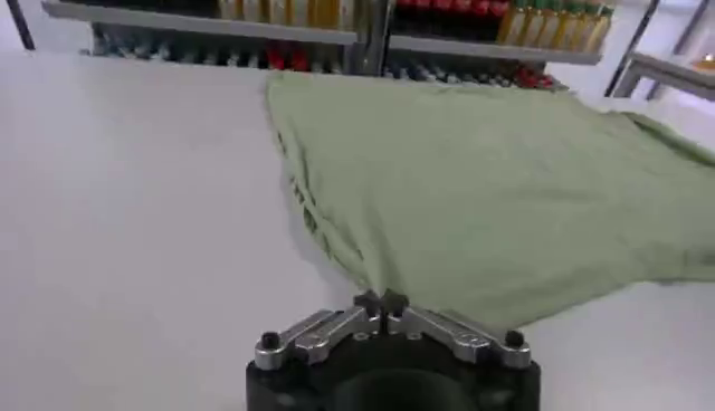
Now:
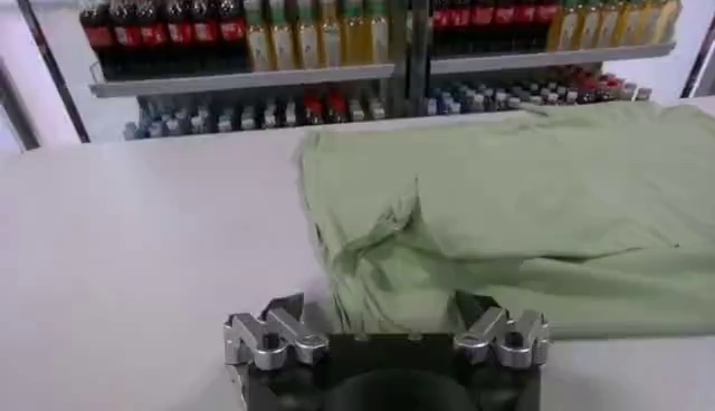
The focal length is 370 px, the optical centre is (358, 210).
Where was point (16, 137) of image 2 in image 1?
out of view
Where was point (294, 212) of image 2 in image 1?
[243, 129]
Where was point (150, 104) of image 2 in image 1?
[106, 35]
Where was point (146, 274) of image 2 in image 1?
[120, 154]
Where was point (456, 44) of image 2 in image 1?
[416, 23]
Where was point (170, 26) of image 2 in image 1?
out of view
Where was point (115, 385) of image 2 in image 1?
[100, 212]
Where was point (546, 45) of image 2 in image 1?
[497, 38]
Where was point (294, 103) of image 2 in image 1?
[257, 56]
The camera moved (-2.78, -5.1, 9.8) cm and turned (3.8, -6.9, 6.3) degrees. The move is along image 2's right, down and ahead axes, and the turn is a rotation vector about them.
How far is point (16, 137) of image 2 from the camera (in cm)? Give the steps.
Match in image 1: out of view, so can't triangulate
Depth by eye ≈ 161.0 cm
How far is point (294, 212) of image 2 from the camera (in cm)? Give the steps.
Match in image 1: (243, 129)
Lens distortion: small
Corrected for the turn = (243, 129) rotated by (-3.8, 6.9, -6.3) degrees = (285, 167)
Parallax in y = 167 − 212 = -45 px
Pixels from centre = 167 − 210 = -43 px
Depth = (focal length × move down − pixels from centre × move ahead) / parallax = (370 × (-5.1) − (-43) × 9.8) / (-45) = (-1887 − (-421.4)) / (-45) = -1465.6 / (-45) = 32.6 cm
